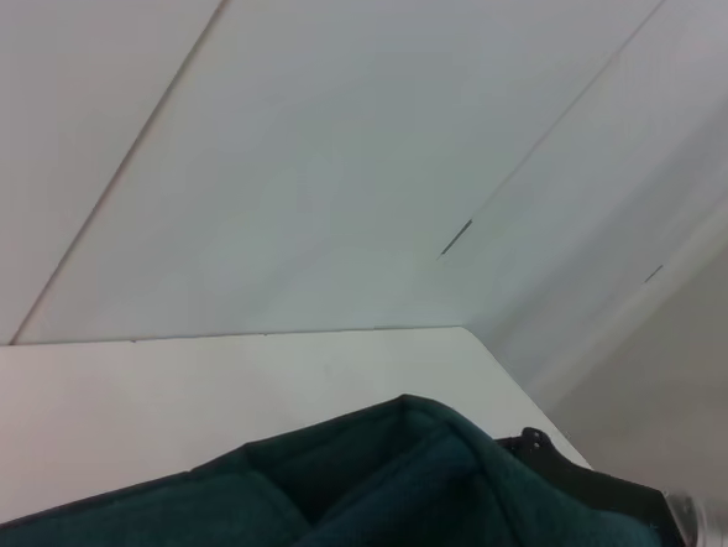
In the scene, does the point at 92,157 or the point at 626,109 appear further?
the point at 626,109

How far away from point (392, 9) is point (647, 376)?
1494 mm

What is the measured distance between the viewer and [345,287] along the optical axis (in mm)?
652

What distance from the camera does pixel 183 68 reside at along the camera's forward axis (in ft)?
1.203

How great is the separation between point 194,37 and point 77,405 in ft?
0.729

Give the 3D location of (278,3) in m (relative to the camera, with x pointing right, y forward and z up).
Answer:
(-0.042, 0.372, 0.133)

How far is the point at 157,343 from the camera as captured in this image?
527 mm

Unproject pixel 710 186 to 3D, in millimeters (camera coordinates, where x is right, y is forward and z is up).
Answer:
(524, 1150, 132)

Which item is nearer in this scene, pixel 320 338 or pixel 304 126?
pixel 304 126

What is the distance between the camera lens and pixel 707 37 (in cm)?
72.3

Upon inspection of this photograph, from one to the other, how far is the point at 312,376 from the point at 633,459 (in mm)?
1332

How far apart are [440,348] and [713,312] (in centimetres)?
106.0

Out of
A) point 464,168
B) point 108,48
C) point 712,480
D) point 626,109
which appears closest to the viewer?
point 108,48

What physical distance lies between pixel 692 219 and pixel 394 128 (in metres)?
0.895

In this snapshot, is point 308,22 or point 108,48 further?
point 308,22

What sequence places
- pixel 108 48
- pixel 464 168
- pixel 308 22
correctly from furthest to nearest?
pixel 464 168 → pixel 308 22 → pixel 108 48

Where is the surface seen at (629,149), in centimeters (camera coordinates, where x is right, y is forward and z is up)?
(28.8, 82.0, 13.5)

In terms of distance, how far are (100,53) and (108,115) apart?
0.114ft

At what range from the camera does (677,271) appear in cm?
151.4

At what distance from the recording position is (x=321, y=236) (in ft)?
1.848

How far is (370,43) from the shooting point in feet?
1.427

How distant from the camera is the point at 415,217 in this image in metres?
0.632

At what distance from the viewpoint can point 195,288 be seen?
1.680 feet
